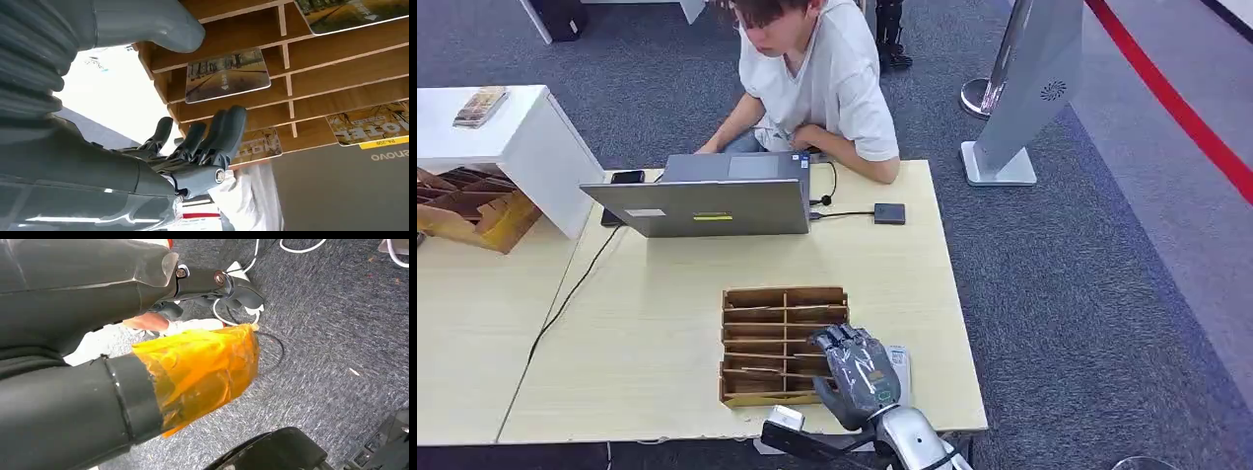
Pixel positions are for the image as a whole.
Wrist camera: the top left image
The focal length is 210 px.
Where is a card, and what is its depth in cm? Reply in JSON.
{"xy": [227, 74], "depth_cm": 13.7}
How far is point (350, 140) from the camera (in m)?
0.153
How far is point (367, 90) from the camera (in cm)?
17.4
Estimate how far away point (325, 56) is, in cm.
15.0
